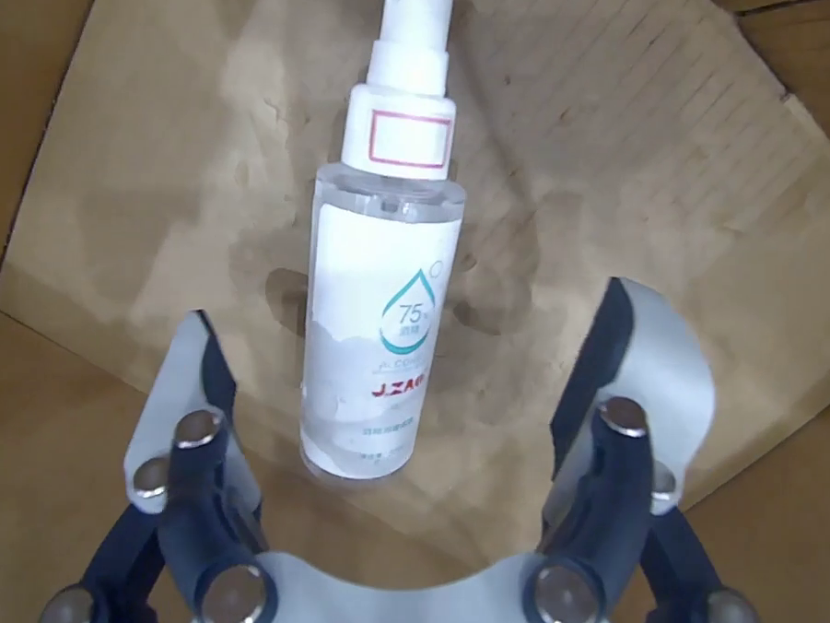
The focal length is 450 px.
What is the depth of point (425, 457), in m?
0.181
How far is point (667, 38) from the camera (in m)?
0.116
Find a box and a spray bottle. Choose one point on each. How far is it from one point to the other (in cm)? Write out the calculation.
Box: at (76, 94), depth ≈ 12.8 cm
Spray bottle: at (383, 249), depth ≈ 10.1 cm
Gap across the image ≈ 10.4 cm
Depth gap = 12.8 - 10.1 = 2.7 cm
Distance = sqrt(gap across the image^2 + depth gap^2) = sqrt(10.4^2 + 2.7^2) = 10.7 cm
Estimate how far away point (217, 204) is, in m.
0.140
